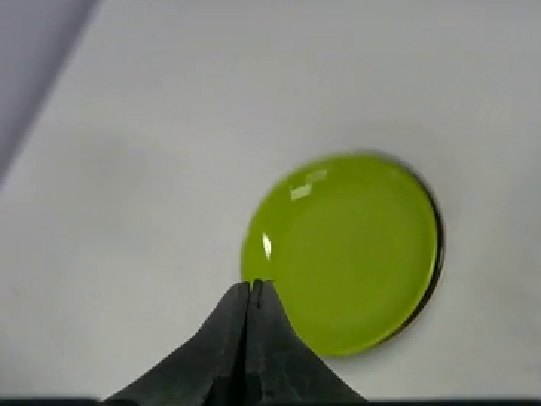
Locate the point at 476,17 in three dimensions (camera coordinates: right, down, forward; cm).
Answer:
(17.2, -15.5, 49.2)

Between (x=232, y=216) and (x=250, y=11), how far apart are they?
0.759ft

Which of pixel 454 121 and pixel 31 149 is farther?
pixel 31 149

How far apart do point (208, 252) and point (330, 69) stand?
19.9 cm

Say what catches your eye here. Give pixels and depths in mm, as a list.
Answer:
- plate (345, 250): 449 mm

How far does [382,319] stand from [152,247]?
237 millimetres

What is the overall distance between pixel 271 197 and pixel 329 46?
0.526 ft

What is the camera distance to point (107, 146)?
63.3 centimetres

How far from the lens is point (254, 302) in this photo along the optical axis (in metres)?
0.13

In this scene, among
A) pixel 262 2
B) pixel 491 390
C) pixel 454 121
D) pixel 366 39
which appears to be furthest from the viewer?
pixel 262 2

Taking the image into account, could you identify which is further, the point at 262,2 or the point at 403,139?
the point at 262,2

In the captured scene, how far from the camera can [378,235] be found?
440 mm

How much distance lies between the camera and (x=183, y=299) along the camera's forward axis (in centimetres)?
51.0

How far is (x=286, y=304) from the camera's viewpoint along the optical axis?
45.5 cm

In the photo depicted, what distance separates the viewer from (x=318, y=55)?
1.808 feet

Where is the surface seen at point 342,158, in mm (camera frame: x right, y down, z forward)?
(58, -36, 477)

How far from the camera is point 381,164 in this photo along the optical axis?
0.46m

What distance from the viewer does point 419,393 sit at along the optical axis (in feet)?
1.29
